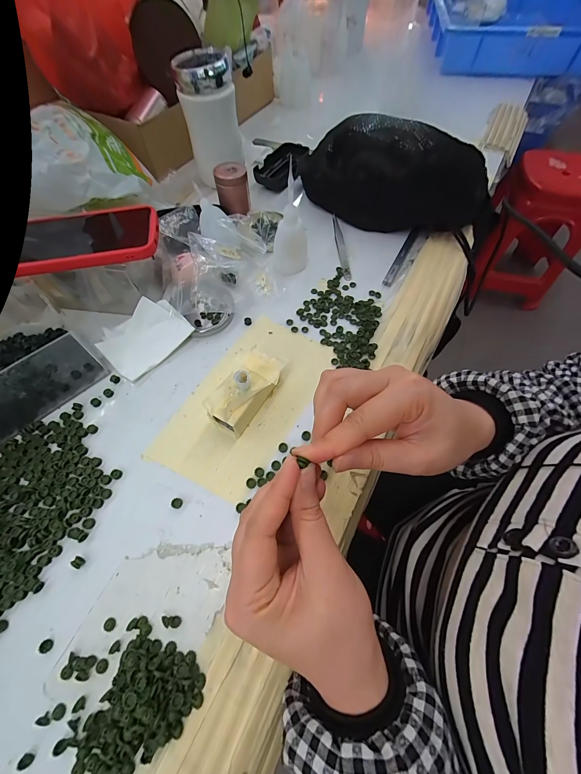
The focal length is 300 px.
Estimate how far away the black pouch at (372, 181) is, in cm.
40.8
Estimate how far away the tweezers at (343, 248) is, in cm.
41.7
